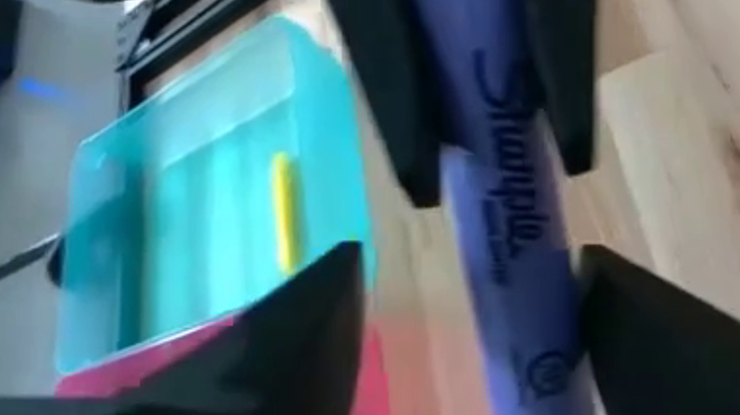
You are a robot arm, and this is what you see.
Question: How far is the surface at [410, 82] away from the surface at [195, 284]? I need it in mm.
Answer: Just about 452 mm.

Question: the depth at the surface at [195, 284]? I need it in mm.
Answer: Maybe 502 mm.

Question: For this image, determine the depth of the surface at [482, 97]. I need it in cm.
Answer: It's 8.1 cm away.

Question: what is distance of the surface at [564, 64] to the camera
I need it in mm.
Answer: Roughly 74 mm.

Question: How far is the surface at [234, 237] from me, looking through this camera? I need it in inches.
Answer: I'd say 19.1 in.

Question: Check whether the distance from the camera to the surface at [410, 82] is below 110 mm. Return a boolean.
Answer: true

